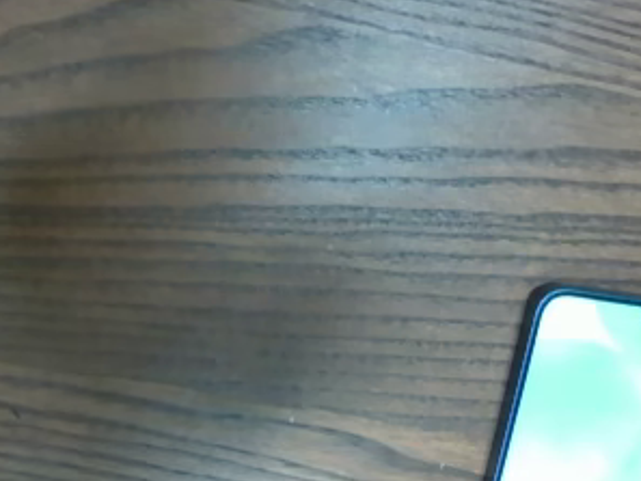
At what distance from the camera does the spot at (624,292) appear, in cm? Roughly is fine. 24 centimeters.
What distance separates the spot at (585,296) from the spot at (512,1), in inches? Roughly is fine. 4 inches.
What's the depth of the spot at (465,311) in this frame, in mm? 230 millimeters.
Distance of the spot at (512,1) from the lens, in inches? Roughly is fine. 8 inches.
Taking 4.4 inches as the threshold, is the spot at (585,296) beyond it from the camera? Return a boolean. True
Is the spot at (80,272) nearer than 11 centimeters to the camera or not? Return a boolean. False
